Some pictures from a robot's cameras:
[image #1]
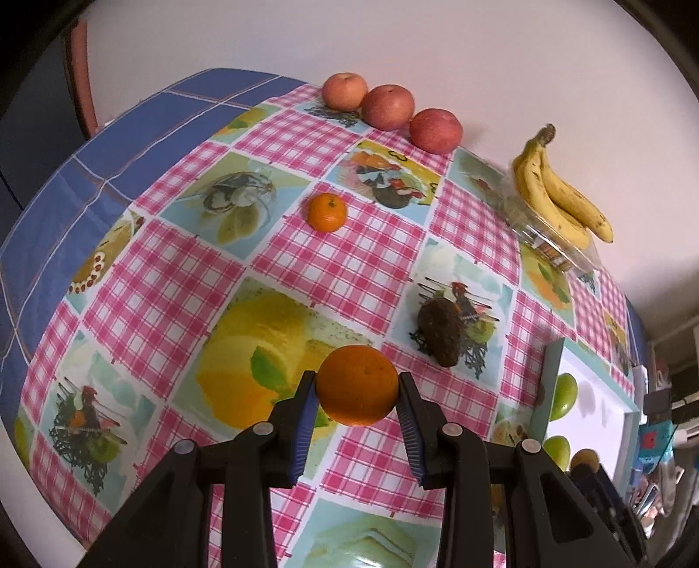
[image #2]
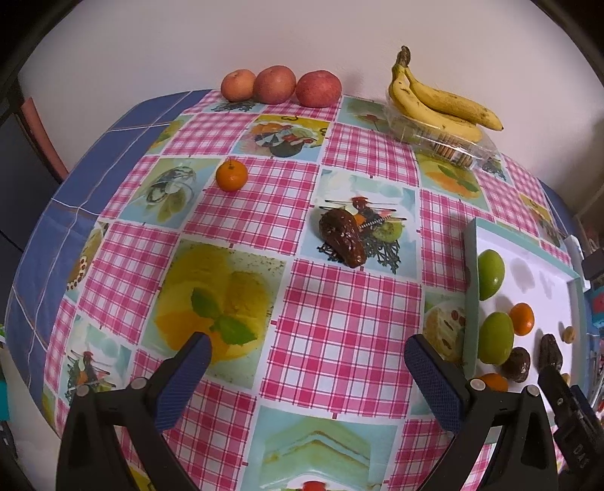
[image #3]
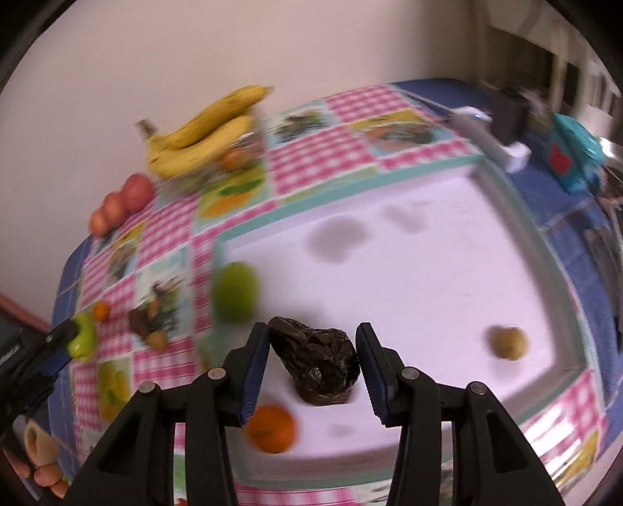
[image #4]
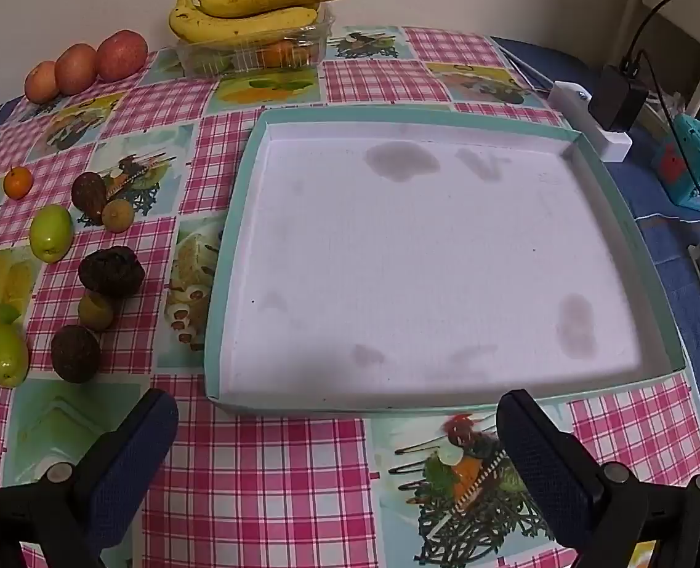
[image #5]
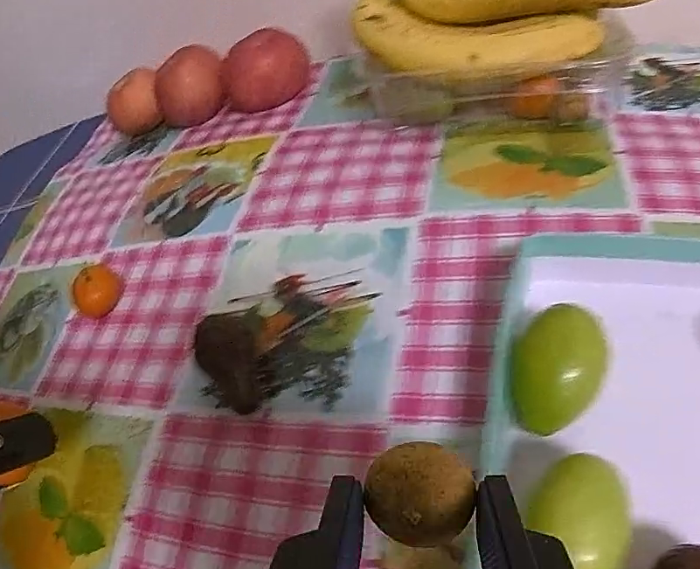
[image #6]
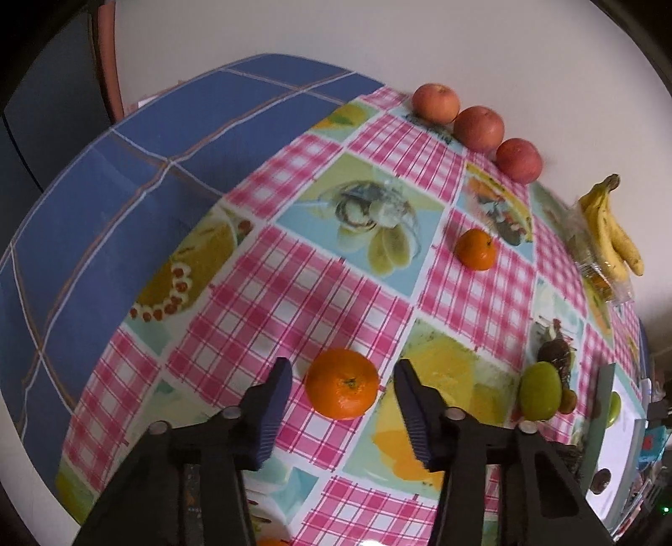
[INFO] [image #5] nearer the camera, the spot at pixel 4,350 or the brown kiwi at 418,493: the brown kiwi at 418,493
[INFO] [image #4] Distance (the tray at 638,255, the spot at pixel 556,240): 6.8 cm
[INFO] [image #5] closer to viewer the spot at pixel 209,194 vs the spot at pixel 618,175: the spot at pixel 618,175
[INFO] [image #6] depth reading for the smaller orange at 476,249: 18.4 cm
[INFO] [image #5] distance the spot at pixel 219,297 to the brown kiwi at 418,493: 22.5 cm
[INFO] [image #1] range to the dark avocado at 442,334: 19.5 cm
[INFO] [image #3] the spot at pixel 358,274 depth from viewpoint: 19.5 cm
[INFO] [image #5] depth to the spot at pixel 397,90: 33.8 cm
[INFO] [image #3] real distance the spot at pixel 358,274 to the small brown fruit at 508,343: 13.5 cm
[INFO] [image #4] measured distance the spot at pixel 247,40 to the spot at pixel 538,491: 42.6 cm
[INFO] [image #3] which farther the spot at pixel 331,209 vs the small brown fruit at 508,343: the spot at pixel 331,209
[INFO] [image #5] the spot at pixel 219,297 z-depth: 31.2 cm
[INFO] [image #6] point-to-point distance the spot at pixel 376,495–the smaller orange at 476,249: 19.3 cm
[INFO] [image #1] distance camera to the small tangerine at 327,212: 21.1 cm
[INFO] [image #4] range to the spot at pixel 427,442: 18.1 cm
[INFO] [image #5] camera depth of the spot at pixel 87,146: 55.2 cm
